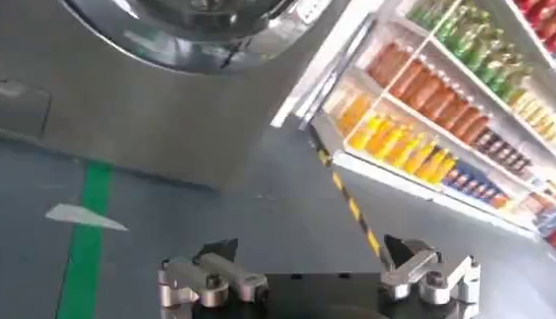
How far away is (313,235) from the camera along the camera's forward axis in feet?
3.68

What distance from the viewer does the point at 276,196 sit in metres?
1.18

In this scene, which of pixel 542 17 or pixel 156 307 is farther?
pixel 542 17

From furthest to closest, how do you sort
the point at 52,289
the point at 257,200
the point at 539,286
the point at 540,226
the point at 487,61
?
the point at 540,226, the point at 539,286, the point at 487,61, the point at 257,200, the point at 52,289

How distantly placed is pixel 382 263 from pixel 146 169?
898 mm

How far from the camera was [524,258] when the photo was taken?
2519mm

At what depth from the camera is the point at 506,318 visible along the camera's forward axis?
4.871 ft

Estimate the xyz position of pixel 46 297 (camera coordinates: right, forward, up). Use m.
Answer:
(-0.359, 0.537, -0.214)

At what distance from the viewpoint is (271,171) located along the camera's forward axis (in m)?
1.31

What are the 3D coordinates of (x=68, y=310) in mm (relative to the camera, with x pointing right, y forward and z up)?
(-327, 540, -236)

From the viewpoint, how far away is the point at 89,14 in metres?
0.58

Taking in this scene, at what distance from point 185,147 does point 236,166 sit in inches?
5.79

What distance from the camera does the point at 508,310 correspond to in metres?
1.57

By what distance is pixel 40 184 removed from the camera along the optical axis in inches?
27.12

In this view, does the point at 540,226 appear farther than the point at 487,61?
Yes

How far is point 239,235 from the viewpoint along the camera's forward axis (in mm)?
910

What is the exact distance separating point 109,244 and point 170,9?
45.7 centimetres

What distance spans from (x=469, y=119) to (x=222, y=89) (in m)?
1.71

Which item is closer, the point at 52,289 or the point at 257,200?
the point at 52,289

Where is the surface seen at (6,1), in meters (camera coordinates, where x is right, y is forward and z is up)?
(-0.436, 0.569, 0.254)

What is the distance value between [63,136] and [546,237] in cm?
448.6

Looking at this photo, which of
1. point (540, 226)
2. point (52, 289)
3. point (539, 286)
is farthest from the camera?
point (540, 226)

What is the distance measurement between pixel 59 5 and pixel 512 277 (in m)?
2.49
